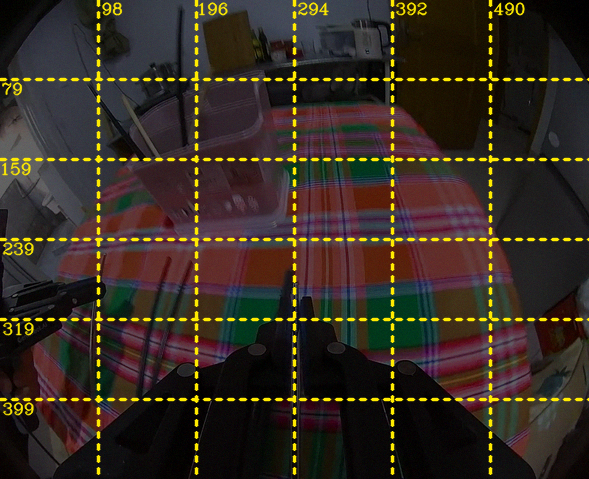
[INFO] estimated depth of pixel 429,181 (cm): 23.0
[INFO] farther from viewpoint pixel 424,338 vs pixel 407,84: pixel 407,84
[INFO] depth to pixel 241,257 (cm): 22.2
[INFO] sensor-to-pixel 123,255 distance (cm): 25.9
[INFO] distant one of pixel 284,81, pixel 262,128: pixel 284,81
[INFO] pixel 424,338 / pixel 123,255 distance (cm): 36.9
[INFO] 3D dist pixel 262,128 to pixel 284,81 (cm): 142.7
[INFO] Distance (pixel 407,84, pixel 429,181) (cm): 133.6
